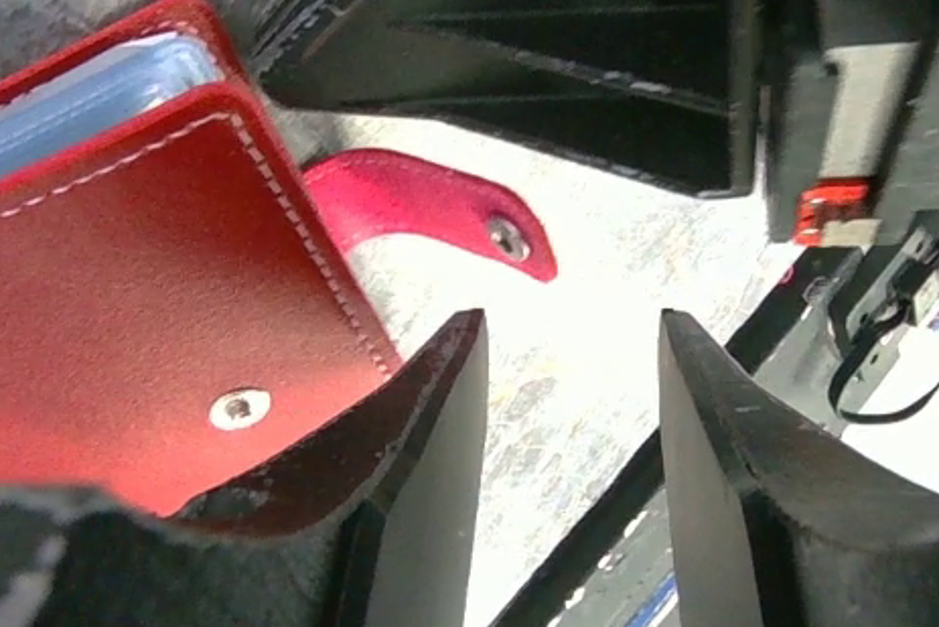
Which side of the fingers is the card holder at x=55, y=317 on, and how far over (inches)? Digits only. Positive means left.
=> +2.6
